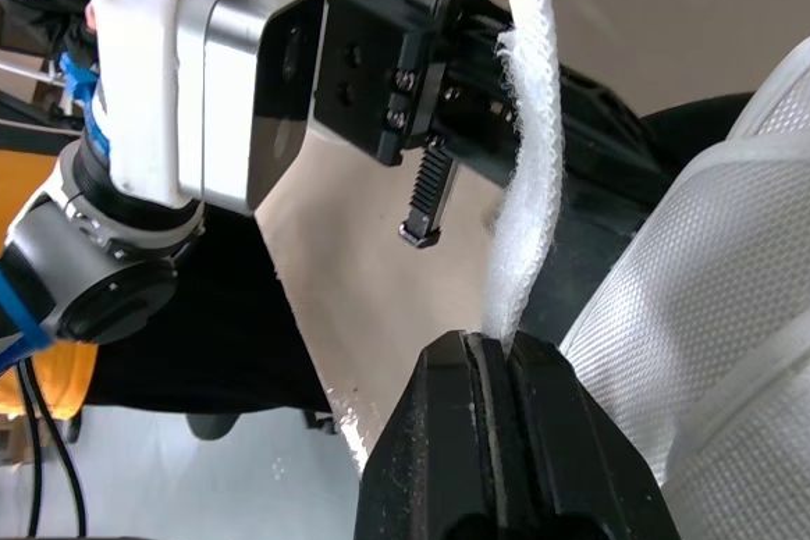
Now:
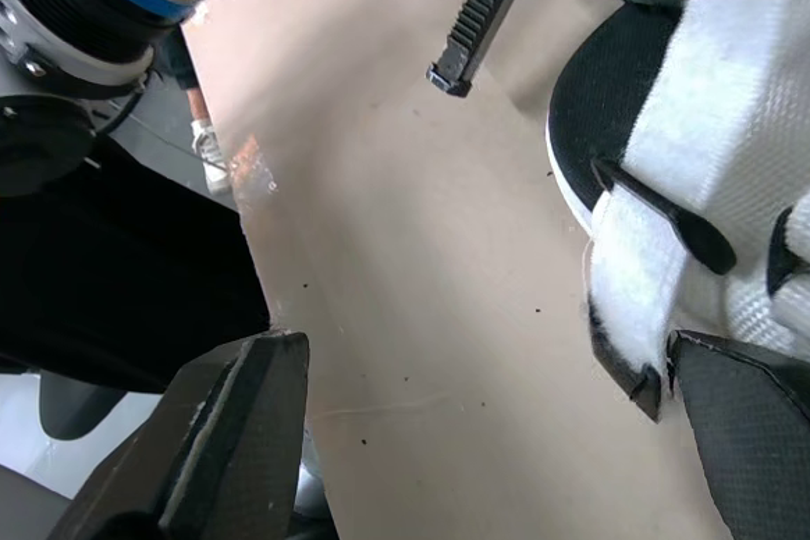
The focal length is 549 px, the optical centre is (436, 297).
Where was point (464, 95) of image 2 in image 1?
[434, 243]
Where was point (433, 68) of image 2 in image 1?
[404, 227]
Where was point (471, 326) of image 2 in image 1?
hidden
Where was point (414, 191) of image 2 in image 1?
[418, 310]
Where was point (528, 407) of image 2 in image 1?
hidden
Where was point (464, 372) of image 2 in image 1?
hidden
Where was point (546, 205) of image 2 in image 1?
hidden
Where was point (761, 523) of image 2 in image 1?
on the gripper
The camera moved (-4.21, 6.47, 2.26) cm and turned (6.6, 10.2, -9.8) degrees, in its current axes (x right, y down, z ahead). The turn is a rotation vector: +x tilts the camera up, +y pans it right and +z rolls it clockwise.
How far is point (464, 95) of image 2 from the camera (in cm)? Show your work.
Match in image 1: (434, 243)
Lens distortion: small
With the camera's turn undone = (434, 243) rotated by (-6.6, -10.2, 9.8) degrees = (340, 298)
Disparity in y = 298 - 95 = 203 px
Pixels from centre = 298 - 297 = 1 px
Depth = (focal length × move down - pixels from centre × move ahead) / disparity = (549 × 6.47 - 1 × 2.26) / 203 = (3552.03 - 2.26) / 203 = 3549.77 / 203 = 17.5 cm
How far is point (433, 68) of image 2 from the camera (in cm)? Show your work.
Match in image 1: (404, 227)
Lens distortion: small
With the camera's turn undone = (404, 227) rotated by (-6.6, -10.2, 9.8) degrees = (312, 277)
Disparity in y = 277 - 68 = 209 px
Pixels from centre = 277 - 297 = -20 px
Depth = (focal length × move down - pixels from centre × move ahead) / disparity = (549 × 6.47 - (-20) × 2.26) / 209 = (3552.03 - (-45.2)) / 209 = 3597.23 / 209 = 17.2 cm
